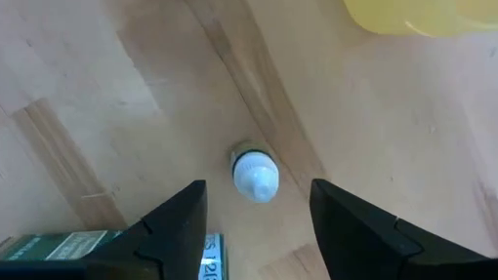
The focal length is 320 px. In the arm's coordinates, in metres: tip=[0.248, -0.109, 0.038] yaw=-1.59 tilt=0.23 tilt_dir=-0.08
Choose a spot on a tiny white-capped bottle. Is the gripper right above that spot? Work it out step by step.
Tiny white-capped bottle: at (254, 175)
Where the gripper would land: (264, 193)
Gap right in the picture: about -0.003 m
Gap up in the picture: about 0.006 m
Picture right, in the arm's axes = (cos(yaw), sin(yaw)) = (cos(-1.59), sin(-1.59)) = (-0.019, -1.000)
Picture up, in the arm's axes = (-sin(yaw), cos(yaw)) = (1.000, -0.019)
Move = gap right * picture right + gap up * picture up = -0.003 * (-0.019, -1.000) + 0.006 * (1.000, -0.019) = (0.006, 0.003) m
Target = tip + move = (0.248, -0.109) + (0.006, 0.003) = (0.254, -0.106) m
Length of the move = sqrt(0.006^2 + 0.003^2) = 0.007 m
Lined up (within 0.02 m)? 0.007 < 0.02, so yes
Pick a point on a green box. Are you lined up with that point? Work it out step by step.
Green box: at (72, 247)
Where the gripper would land: (264, 193)
Gap right in the picture: about -0.081 m
Gap up in the picture: about -0.031 m
Picture right, in the arm's axes = (cos(yaw), sin(yaw)) = (cos(-1.59), sin(-1.59)) = (-0.019, -1.000)
Picture up, in the arm's axes = (-sin(yaw), cos(yaw)) = (1.000, -0.019)
Move = gap right * picture right + gap up * picture up = -0.081 * (-0.019, -1.000) + (-0.031) * (1.000, -0.019) = (-0.029, 0.082) m
Target = tip + move = (0.248, -0.109) + (-0.029, 0.082) = (0.219, -0.027) m
Length of the move = sqrt((-0.029)^2 + 0.082^2) = 0.087 m
Lined up (within 0.02 m)? 0.087 >= 0.02, so no
